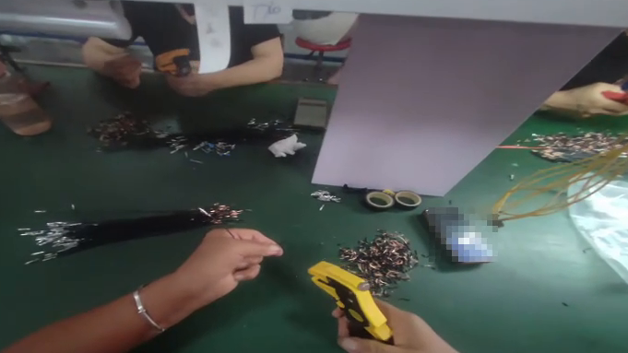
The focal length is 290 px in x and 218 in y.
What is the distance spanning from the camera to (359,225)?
0.478 meters

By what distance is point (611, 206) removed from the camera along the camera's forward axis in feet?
1.966

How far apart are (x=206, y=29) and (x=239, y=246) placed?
24.4 centimetres

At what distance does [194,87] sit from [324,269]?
2.081ft

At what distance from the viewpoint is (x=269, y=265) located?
1.311 feet

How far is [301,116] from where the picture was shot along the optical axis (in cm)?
71.4

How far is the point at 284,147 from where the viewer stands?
0.599 m

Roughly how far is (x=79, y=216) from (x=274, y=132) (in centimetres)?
43.7

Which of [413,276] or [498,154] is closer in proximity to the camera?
[413,276]

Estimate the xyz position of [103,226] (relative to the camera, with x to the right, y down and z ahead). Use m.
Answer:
(-0.331, 0.100, 0.403)

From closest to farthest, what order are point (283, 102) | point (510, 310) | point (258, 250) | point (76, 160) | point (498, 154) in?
1. point (258, 250)
2. point (510, 310)
3. point (76, 160)
4. point (498, 154)
5. point (283, 102)

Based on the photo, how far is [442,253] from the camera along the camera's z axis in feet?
1.515

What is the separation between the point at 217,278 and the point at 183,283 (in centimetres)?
3.4

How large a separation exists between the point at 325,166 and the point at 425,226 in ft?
0.677

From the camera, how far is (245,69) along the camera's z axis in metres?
0.789

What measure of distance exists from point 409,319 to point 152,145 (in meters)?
0.585

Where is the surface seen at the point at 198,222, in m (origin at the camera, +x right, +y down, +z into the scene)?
(-0.187, 0.095, 0.442)

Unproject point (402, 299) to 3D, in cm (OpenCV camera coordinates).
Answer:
(11.9, 21.8, 38.7)

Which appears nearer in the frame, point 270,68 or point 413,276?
point 413,276

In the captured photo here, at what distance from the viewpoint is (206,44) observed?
249 mm

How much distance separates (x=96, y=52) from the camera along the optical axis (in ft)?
2.507

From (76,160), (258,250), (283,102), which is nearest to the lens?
(258,250)

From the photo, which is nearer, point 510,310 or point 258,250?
point 258,250
